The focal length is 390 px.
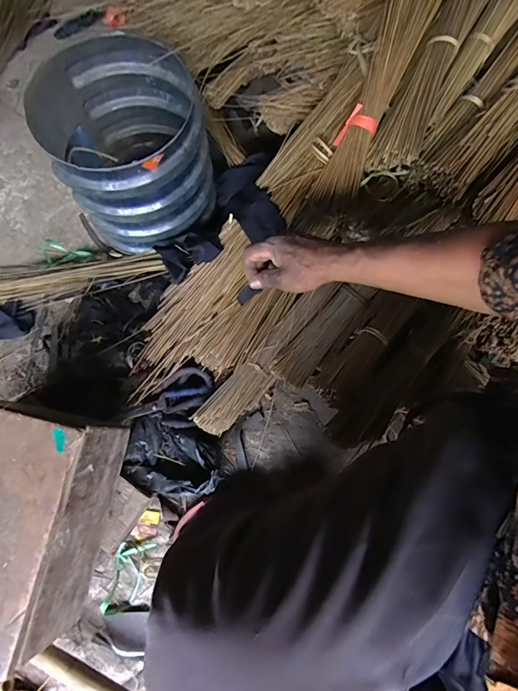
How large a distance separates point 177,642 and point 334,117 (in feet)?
2.26

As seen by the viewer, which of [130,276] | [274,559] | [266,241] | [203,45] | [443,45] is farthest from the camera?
[130,276]

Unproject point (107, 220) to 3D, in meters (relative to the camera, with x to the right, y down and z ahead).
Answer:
(-0.259, -0.213, 0.671)

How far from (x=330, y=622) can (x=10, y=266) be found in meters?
0.87

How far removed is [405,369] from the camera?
639 mm

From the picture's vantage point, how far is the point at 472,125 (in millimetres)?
572

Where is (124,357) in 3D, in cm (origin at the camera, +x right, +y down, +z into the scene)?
(-25.5, 2.3, 74.7)

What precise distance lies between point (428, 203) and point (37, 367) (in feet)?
2.49

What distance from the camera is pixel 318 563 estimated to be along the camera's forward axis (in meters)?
0.26

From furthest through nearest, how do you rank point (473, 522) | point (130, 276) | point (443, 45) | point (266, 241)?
point (130, 276), point (443, 45), point (266, 241), point (473, 522)

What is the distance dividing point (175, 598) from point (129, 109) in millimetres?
785

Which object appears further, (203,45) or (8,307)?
(8,307)

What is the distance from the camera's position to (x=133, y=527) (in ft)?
2.13

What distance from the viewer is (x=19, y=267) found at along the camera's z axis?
0.82m

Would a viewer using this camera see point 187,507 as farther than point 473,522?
Yes

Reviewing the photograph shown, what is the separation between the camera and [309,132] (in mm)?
637

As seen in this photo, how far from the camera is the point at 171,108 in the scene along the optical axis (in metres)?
0.72

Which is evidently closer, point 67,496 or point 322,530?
point 322,530

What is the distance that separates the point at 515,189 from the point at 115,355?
70.4cm

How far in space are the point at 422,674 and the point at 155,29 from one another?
2.943ft

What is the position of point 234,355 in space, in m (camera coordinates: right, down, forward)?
(-0.044, 0.018, 0.697)

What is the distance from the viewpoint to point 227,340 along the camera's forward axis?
0.69 m

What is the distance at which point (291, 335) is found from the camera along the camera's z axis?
68.7 centimetres
